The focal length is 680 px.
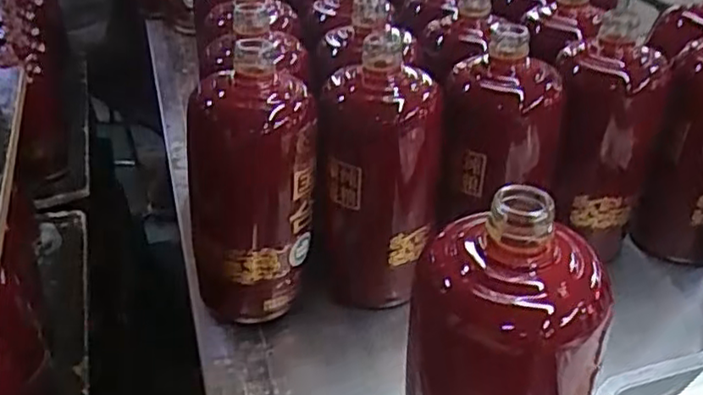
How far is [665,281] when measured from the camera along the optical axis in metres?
0.546

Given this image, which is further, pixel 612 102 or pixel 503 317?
pixel 612 102

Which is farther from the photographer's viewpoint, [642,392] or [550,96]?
[550,96]

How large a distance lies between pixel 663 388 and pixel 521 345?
19.6cm

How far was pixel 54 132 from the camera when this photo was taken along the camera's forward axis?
40.74 inches

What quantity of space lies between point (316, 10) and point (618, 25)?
0.256 m

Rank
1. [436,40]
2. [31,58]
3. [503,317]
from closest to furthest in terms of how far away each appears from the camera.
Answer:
[503,317], [436,40], [31,58]

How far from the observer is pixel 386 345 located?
46.7cm

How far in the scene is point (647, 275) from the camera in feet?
1.805

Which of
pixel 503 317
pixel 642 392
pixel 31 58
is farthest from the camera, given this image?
pixel 31 58

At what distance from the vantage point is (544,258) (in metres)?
0.272

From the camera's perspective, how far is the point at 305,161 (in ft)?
1.399

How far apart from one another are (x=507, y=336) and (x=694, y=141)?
1.038ft

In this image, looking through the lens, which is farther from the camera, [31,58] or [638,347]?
[31,58]

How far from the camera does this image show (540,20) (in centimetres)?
58.3

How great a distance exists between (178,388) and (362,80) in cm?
68.0

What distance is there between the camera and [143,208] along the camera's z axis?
1.783m

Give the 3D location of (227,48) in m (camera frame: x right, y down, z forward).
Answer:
(-0.091, -0.110, 0.500)

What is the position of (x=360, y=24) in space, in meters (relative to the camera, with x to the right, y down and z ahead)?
(0.007, -0.131, 0.512)

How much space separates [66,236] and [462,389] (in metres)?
0.708

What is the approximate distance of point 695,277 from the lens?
0.547 meters

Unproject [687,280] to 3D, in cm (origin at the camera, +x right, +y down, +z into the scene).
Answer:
(27.0, 6.7, 54.6)

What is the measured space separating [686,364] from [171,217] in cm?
149.8
